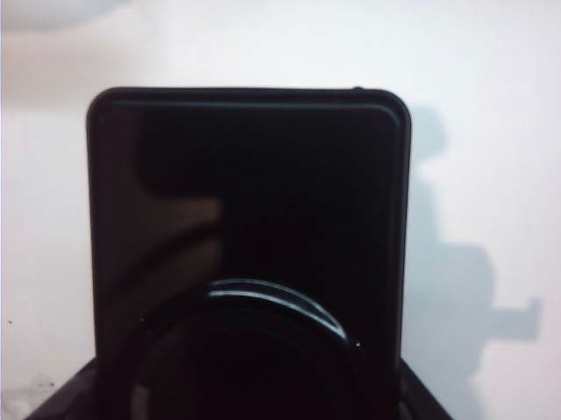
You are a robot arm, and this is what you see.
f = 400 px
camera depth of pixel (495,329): 19.4 cm
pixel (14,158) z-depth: 23.6 cm
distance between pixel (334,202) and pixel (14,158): 23.2 cm
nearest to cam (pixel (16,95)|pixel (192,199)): pixel (192,199)
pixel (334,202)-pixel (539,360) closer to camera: pixel (334,202)
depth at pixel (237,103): 8.1 cm
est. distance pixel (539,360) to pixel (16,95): 31.6 cm
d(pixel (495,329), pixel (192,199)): 17.5 cm
